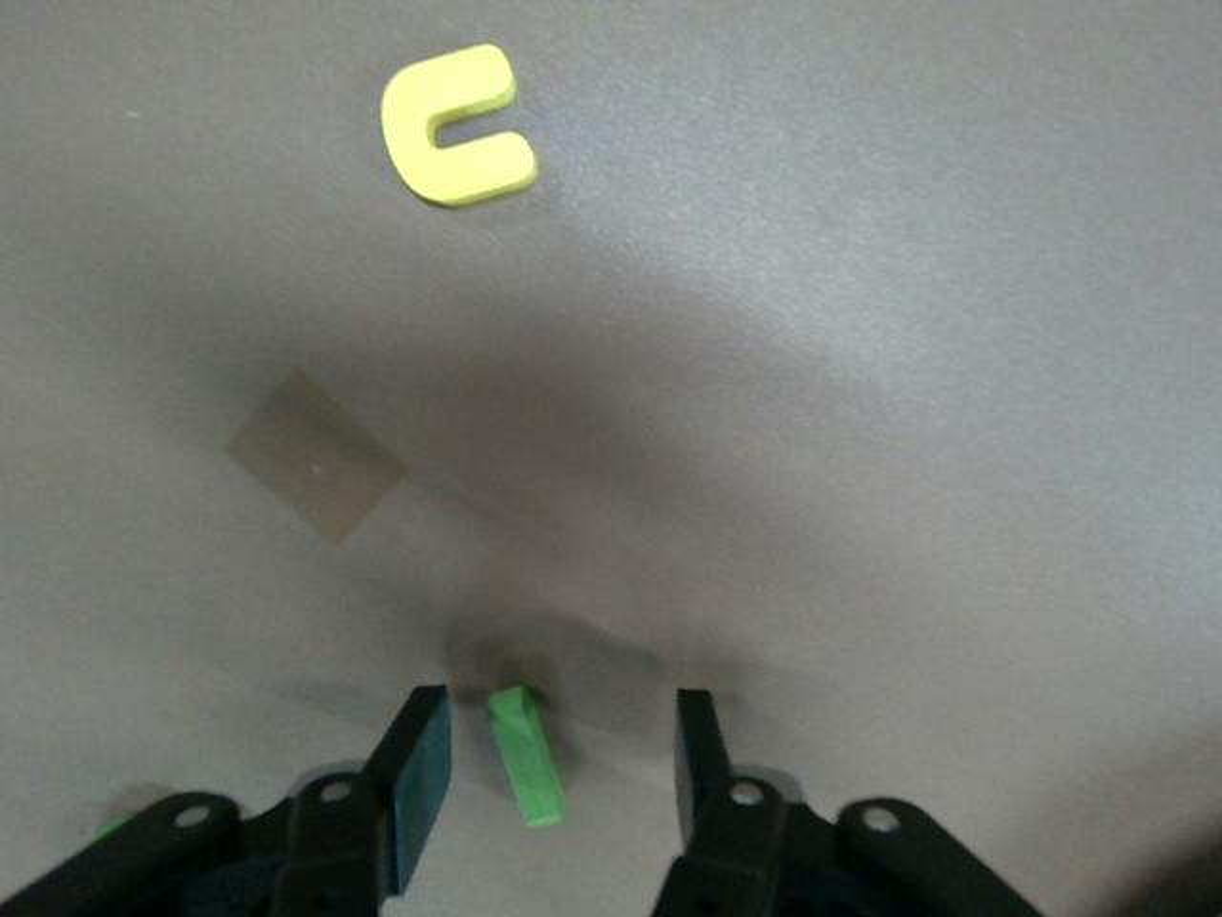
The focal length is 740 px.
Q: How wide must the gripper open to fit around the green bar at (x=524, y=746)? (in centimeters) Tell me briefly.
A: Roughly 1.0 centimetres.
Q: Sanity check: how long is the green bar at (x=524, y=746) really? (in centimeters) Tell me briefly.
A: 3.2 centimetres end to end.
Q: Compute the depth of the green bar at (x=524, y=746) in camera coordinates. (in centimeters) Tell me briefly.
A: The camera is 15.7 centimetres from the green bar at (x=524, y=746).
